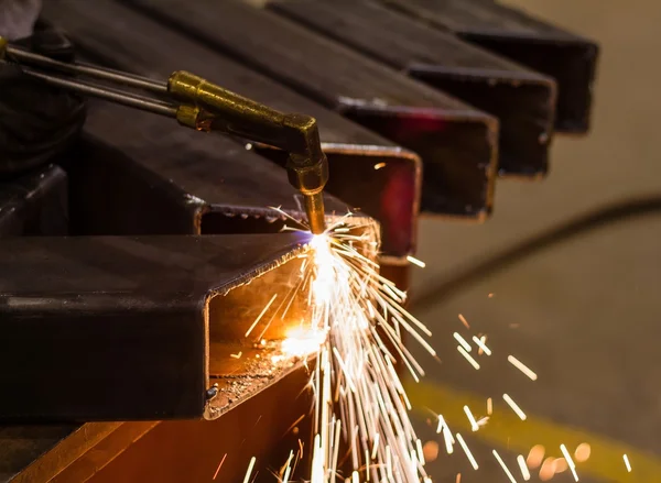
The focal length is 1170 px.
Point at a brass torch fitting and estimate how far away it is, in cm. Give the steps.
Position in the image: (259, 130)
Edges: (172, 74), (326, 182)
Size in pixels = √((326 - 172)² + (182 - 74)²) = 188 px
Real size ≈ 11.5 cm
Distance from the camera = focal length · real size / size in pixels = 1170 · 11.5 / 188 = 71.6 cm
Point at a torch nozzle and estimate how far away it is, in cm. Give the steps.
Position in the image: (315, 212)
Edges: (312, 195), (318, 233)
Size in pixels = √((318 - 312)² + (233 - 195)²) = 38 px
Real size ≈ 2.5 cm
Distance from the camera = focal length · real size / size in pixels = 1170 · 2.5 / 38 = 77.0 cm
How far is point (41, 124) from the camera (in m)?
0.81
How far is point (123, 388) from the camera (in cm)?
66.2
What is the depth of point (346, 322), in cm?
83.2
